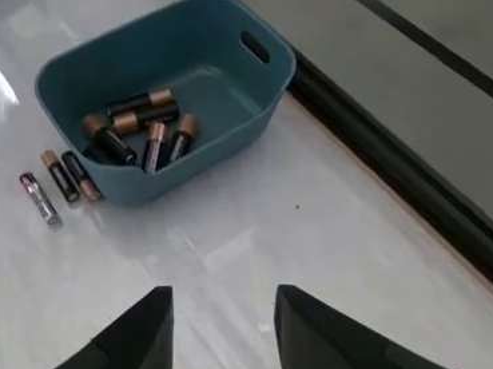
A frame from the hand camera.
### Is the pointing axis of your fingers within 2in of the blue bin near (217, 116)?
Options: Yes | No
Yes

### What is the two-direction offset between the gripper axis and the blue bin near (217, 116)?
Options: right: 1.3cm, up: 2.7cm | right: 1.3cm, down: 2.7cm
right: 1.3cm, up: 2.7cm

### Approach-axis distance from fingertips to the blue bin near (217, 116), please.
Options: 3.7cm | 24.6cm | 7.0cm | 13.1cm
24.6cm

